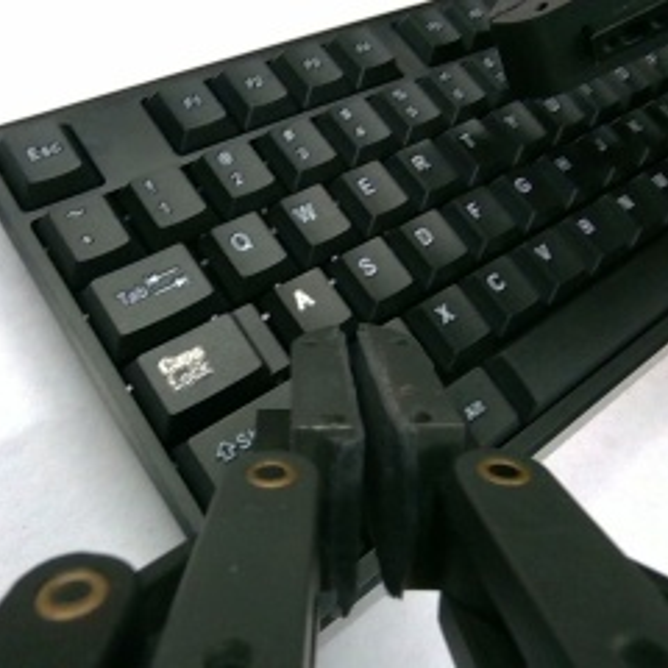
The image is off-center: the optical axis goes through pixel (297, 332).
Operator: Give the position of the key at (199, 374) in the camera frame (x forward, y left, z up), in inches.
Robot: (4.7, 0.8, -0.3)
